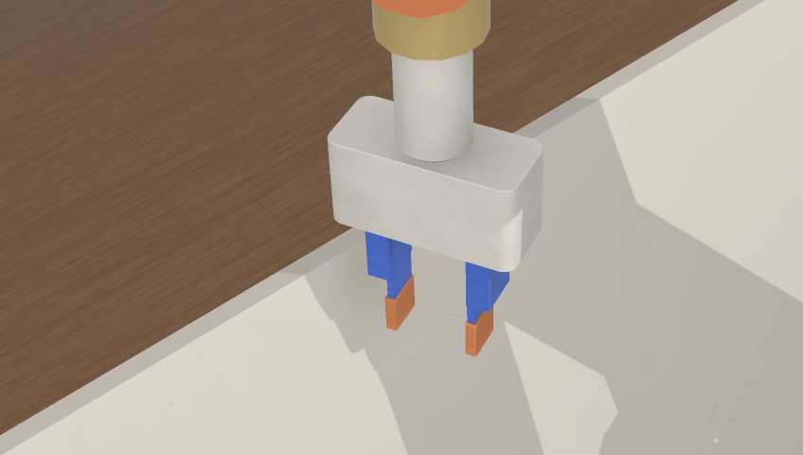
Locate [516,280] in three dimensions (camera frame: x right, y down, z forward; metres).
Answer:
(0.078, 0.035, 1.095)

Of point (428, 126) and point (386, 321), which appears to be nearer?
point (428, 126)

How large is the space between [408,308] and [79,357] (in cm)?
180.7

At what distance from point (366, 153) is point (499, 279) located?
0.12 meters

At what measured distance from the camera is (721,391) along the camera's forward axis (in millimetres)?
1251

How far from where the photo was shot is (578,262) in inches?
44.32

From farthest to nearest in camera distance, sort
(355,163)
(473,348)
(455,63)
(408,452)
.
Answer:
(408,452) → (473,348) → (355,163) → (455,63)

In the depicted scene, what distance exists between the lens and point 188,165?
3.32m

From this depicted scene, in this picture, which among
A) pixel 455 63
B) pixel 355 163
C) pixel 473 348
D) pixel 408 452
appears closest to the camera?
pixel 455 63

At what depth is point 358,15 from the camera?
3.85 m

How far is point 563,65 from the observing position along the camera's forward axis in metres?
3.27

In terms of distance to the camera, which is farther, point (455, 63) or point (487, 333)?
point (487, 333)

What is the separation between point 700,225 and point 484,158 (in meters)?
0.35

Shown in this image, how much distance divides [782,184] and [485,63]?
7.154ft

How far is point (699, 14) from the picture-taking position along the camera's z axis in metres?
3.33

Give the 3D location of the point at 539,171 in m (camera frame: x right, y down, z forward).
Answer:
(0.076, -0.031, 0.902)

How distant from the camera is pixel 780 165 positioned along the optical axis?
1230 mm

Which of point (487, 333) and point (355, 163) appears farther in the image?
point (487, 333)

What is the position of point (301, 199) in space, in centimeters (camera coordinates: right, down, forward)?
(-18.7, -5.2, 304.1)

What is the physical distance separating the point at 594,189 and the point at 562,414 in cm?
16.4

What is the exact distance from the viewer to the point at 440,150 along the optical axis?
88.4cm

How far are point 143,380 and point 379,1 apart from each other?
0.28 metres

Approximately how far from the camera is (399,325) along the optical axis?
3.291ft
